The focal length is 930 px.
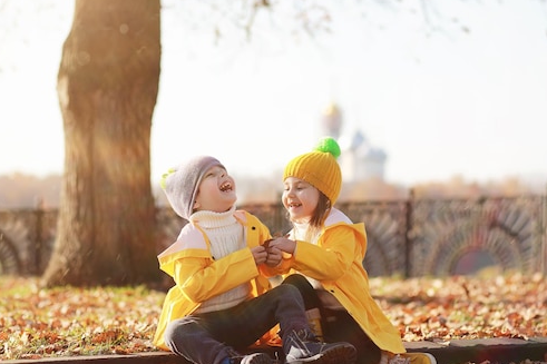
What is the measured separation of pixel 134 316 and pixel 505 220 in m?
10.5

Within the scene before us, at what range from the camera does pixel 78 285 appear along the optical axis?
1144 cm

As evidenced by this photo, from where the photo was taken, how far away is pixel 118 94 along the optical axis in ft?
37.7

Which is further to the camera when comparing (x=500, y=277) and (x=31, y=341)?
(x=500, y=277)

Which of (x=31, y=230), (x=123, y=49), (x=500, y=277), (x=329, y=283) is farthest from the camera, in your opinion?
(x=31, y=230)

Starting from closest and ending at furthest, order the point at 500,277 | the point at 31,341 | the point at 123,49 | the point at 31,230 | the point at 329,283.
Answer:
the point at 329,283 < the point at 31,341 < the point at 123,49 < the point at 500,277 < the point at 31,230

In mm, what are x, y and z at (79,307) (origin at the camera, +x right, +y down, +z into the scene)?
(-1947, 1264, 9400)

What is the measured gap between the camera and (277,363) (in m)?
5.12

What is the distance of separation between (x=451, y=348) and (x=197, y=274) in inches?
78.4

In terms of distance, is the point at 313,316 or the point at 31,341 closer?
the point at 313,316

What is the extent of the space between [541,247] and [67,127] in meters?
8.83

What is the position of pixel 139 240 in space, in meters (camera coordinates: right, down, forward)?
(-1.67, 0.74, 11.68)

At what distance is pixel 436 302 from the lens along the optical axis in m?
10.6

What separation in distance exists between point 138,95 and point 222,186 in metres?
6.46

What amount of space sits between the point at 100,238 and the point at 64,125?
1.55 m

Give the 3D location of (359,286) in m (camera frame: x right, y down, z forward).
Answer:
(0.50, 0.61, 5.45)

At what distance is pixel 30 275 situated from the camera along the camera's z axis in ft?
58.0

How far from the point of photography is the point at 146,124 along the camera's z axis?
11.8 meters

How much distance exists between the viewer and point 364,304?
543 centimetres

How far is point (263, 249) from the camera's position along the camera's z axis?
5.21 metres

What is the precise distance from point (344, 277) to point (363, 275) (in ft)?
0.72

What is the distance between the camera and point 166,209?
17668 millimetres

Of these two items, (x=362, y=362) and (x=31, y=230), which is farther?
(x=31, y=230)
